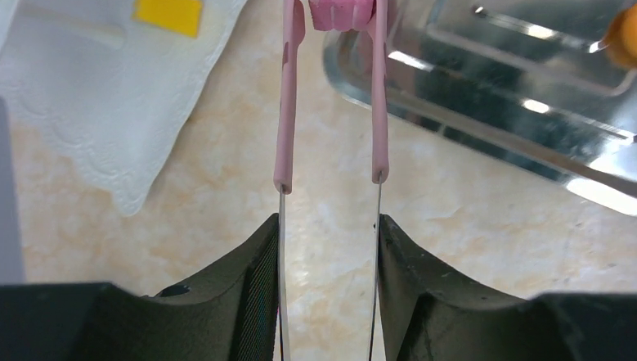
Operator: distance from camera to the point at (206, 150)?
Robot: 31.7 centimetres
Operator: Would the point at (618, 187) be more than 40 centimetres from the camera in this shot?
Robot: No
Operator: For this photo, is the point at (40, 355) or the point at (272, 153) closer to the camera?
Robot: The point at (40, 355)
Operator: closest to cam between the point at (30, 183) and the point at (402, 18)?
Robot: The point at (402, 18)
